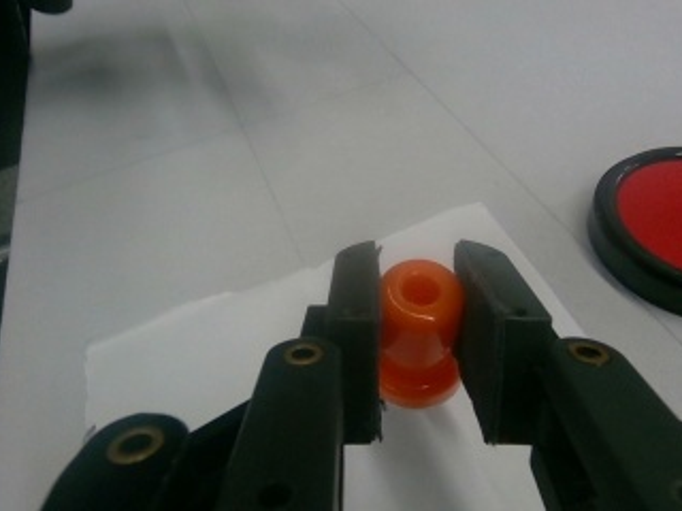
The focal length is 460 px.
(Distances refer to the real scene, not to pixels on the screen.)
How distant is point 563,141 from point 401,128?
2.81 inches

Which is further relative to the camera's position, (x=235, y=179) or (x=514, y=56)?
(x=514, y=56)

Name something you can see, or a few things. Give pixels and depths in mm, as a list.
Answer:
- orange stamp (416,328): 83 mm

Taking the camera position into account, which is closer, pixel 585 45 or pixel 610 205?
pixel 610 205

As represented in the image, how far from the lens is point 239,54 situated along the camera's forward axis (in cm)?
28.0

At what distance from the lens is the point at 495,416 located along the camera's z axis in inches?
2.77

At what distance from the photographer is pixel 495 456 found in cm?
12.0

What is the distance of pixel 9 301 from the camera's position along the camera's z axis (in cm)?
18.2

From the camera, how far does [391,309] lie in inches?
3.26

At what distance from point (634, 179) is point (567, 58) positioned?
0.11 meters

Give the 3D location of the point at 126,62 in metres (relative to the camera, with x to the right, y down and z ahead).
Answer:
(-0.130, -0.118, 0.291)

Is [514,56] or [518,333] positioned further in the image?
[514,56]

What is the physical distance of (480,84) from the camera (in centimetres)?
22.7

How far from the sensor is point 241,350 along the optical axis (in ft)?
0.50

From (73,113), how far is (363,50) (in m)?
0.16

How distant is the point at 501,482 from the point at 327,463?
0.09 meters

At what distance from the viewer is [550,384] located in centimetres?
6.1

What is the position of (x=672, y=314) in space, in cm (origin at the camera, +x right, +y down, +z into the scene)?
(10.3, 1.8, 13.6)
